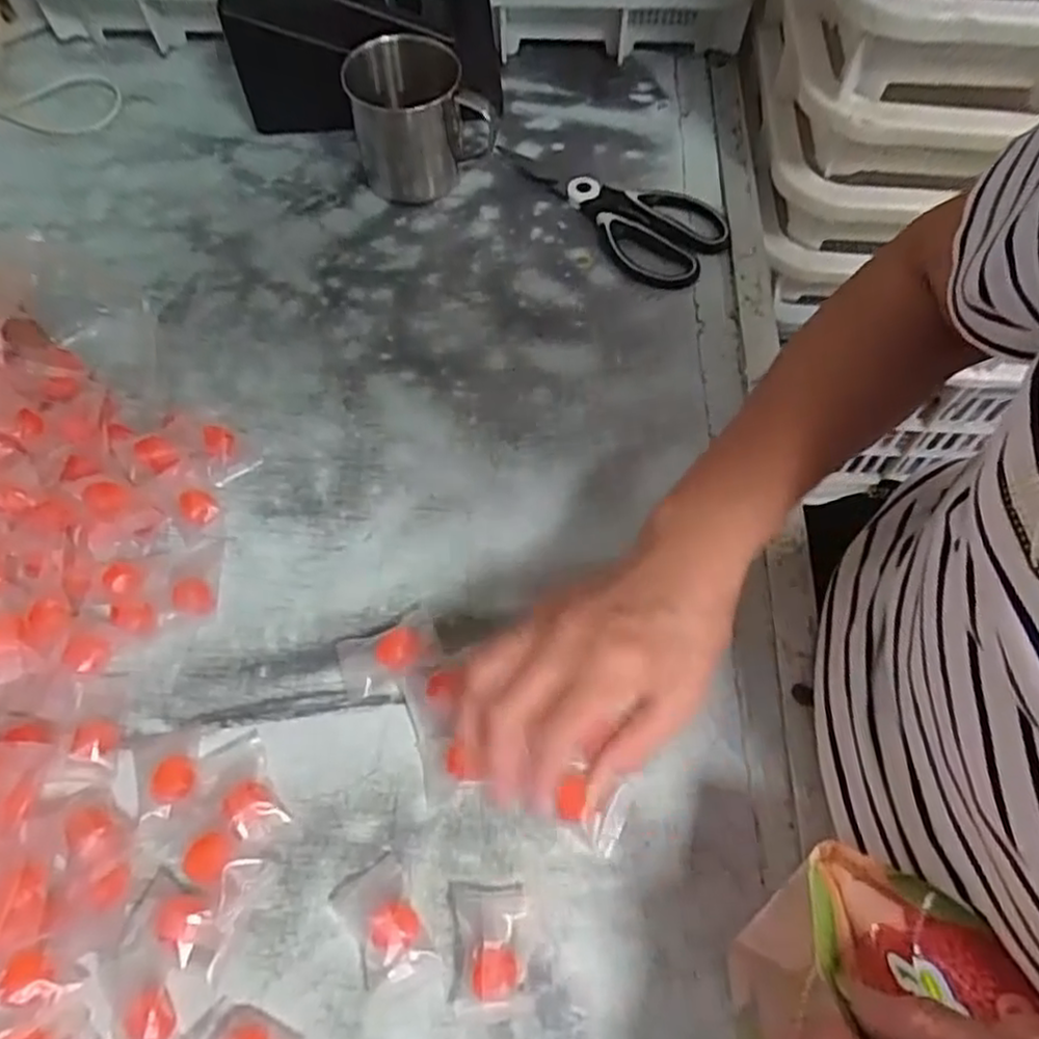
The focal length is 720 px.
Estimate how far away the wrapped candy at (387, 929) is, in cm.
32.7
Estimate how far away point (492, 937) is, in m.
0.315
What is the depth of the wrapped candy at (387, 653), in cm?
38.5
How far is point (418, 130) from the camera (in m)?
0.495
